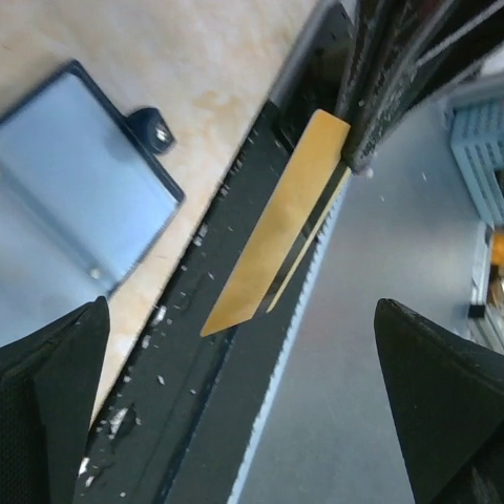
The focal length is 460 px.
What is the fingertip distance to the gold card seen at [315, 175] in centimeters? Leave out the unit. 5.5
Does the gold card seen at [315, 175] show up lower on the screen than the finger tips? no
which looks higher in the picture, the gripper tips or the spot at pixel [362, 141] the spot at pixel [362, 141]
